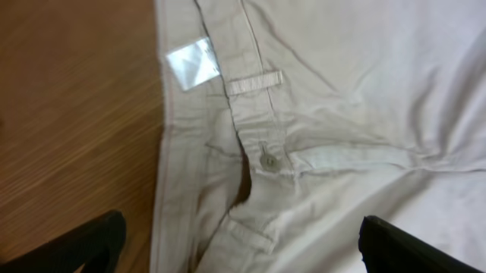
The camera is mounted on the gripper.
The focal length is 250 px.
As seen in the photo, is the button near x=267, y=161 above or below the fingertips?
above
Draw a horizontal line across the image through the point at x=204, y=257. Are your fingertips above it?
yes
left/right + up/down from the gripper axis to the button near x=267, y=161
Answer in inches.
1.0 inches right, then 2.4 inches down
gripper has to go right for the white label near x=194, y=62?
no
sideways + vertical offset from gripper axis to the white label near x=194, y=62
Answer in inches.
1.9 inches left, then 1.3 inches up
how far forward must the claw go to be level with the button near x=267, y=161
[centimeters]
14.5 centimeters
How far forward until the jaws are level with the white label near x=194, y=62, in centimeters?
17.7 centimeters
